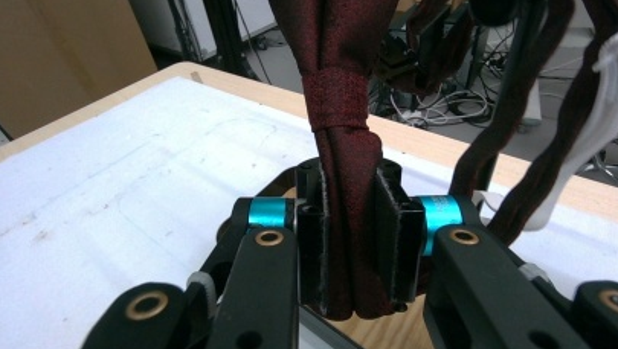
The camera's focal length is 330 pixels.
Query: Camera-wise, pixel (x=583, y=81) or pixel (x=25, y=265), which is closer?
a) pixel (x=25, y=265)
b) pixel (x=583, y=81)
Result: b
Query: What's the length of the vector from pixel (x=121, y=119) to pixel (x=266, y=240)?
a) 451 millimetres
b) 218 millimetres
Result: a
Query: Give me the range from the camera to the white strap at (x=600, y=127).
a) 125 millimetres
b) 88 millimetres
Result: b
